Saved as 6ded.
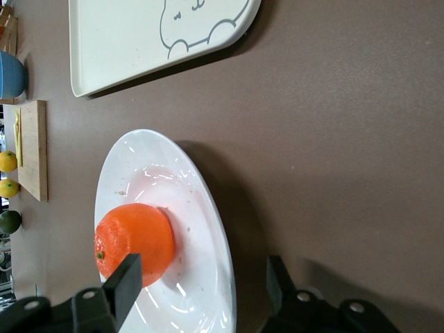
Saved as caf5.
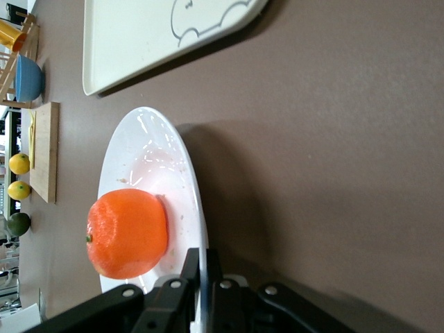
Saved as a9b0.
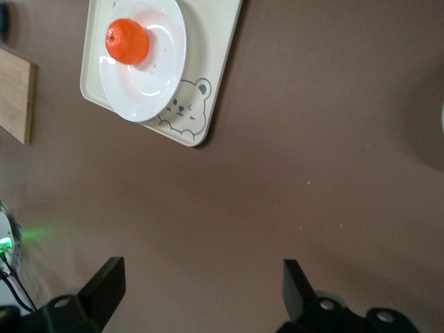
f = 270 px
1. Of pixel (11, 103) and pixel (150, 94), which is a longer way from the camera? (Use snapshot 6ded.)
pixel (11, 103)
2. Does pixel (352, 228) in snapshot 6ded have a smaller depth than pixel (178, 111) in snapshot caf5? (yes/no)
yes
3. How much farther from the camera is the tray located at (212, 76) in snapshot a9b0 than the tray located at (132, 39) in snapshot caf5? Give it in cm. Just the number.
11.0
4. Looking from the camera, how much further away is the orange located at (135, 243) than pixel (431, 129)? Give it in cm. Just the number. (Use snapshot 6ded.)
10.0
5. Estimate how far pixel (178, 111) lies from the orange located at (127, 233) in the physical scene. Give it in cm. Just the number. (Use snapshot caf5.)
11.3
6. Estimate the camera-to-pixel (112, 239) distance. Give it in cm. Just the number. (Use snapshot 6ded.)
21.8
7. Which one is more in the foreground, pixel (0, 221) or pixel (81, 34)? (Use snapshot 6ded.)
pixel (81, 34)
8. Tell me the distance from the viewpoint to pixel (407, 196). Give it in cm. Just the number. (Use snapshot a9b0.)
29.3
